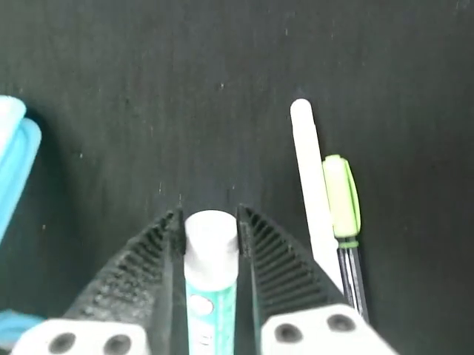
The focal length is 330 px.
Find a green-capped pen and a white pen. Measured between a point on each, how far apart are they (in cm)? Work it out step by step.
Green-capped pen: at (342, 200), depth ≈ 17.4 cm
White pen: at (310, 178), depth ≈ 18.0 cm
Offset across the image ≈ 1.9 cm
Depth offset = 18.0 - 17.4 = 0.6 cm
Distance = sqrt(offset across the image^2 + depth offset^2) = sqrt(1.9^2 + 0.6^2) = 2.0 cm
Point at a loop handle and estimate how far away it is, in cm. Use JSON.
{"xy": [13, 158], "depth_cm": 17.7}
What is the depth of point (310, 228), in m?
0.18
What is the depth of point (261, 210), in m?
0.19
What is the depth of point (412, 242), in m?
0.18
